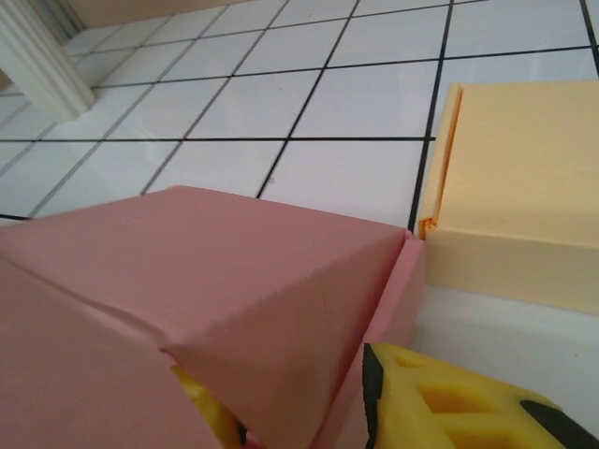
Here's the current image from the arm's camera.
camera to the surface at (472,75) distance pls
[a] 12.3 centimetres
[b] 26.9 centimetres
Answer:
b
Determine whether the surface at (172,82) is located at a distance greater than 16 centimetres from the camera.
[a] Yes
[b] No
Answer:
a
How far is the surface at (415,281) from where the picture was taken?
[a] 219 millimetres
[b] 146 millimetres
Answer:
b
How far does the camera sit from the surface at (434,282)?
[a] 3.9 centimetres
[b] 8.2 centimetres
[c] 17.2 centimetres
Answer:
c
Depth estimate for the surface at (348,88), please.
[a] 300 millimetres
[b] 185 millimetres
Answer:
a
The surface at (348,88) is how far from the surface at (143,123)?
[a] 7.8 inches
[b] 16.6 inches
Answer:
a
